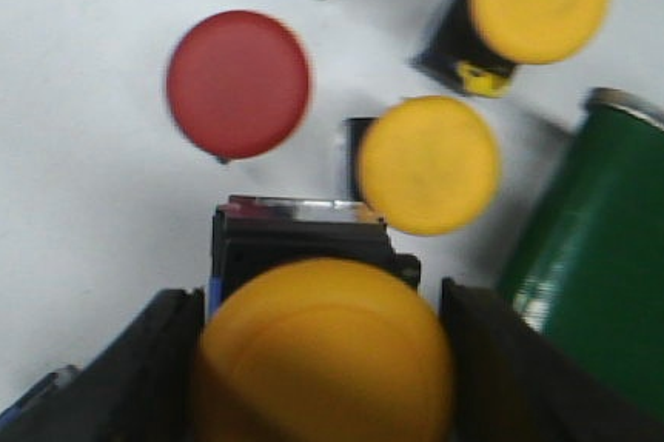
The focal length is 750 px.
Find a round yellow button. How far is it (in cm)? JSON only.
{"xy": [322, 376], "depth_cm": 10.4}
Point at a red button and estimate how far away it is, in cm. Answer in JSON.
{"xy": [236, 73], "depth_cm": 19.3}
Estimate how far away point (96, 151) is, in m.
0.26
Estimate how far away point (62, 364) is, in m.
0.26
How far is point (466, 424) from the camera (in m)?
0.11
